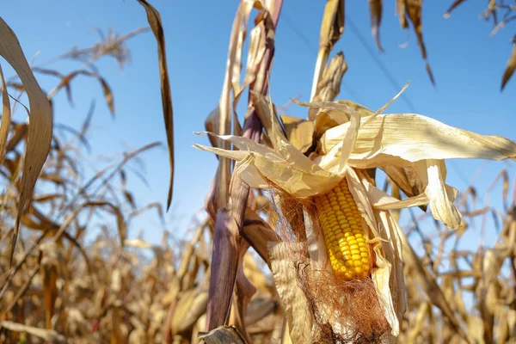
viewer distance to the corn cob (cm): 69.3
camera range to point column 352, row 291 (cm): 68.4
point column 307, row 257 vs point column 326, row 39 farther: point column 326, row 39
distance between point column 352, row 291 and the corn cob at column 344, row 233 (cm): 6.5
